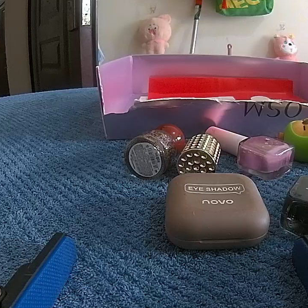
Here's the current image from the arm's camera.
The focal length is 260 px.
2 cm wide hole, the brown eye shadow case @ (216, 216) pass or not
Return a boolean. False
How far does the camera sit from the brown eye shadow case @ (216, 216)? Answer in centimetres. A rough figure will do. Around 11 cm.
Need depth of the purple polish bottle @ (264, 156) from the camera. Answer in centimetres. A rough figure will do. Around 17 cm.
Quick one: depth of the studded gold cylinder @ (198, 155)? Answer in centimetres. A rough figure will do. Around 16 cm.
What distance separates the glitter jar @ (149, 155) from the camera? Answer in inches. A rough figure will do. Around 7 in.
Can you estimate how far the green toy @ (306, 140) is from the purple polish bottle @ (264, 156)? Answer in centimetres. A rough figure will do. Around 4 cm.
